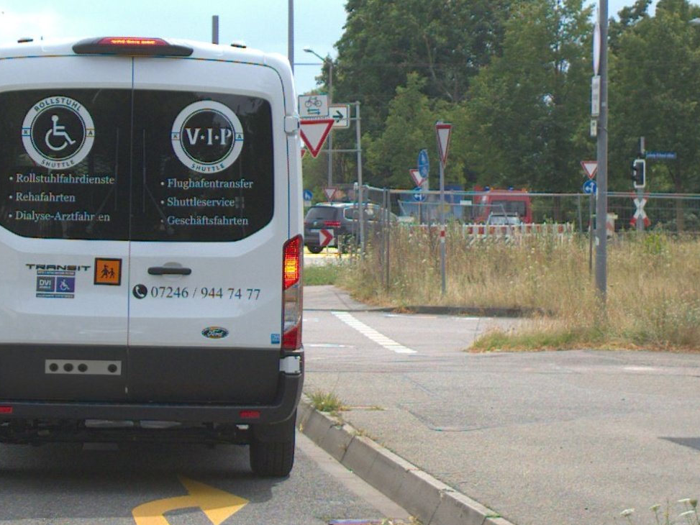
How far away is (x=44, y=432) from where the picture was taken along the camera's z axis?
14.0 metres

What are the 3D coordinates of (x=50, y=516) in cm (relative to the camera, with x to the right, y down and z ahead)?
(-152, 128, 1248)

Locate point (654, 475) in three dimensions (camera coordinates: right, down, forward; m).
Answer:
(1.65, 1.15, 13.47)

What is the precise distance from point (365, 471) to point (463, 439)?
2.41 feet

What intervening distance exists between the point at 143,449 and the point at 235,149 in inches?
77.3

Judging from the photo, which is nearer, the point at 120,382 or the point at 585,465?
the point at 120,382

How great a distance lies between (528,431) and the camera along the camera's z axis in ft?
52.4

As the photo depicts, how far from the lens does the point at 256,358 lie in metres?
13.0

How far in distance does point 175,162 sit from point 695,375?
940 cm

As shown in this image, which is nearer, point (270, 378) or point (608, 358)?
point (270, 378)

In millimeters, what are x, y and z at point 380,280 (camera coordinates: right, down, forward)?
(532, 301, 42776)

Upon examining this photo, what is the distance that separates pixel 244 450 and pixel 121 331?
1.53 metres

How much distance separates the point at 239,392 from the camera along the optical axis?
13013mm

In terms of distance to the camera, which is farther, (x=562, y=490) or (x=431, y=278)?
(x=431, y=278)

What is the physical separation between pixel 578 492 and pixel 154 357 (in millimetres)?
2317

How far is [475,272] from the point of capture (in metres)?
42.5

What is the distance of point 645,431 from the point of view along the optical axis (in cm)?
1605

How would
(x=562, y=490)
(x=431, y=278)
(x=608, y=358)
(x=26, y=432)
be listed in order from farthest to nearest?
(x=431, y=278) > (x=608, y=358) > (x=26, y=432) > (x=562, y=490)

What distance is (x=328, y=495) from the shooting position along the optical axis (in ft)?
45.5

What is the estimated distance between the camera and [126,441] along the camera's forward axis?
46.3ft

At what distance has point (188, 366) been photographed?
12980 mm

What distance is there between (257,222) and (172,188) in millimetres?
491

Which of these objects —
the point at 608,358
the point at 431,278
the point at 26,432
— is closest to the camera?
the point at 26,432
